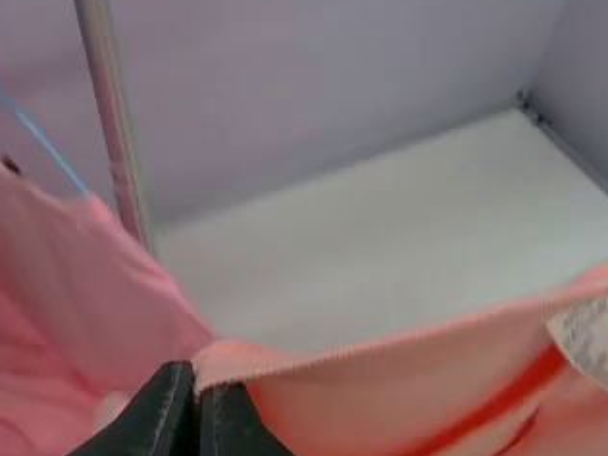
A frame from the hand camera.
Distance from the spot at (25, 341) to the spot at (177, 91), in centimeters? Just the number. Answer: 29.3
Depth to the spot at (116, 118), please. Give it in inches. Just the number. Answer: 19.3
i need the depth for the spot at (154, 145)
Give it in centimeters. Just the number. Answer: 79.5
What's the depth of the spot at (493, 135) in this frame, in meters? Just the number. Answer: 1.046
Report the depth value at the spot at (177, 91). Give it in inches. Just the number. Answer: 30.1
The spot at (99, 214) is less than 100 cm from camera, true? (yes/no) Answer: Yes.
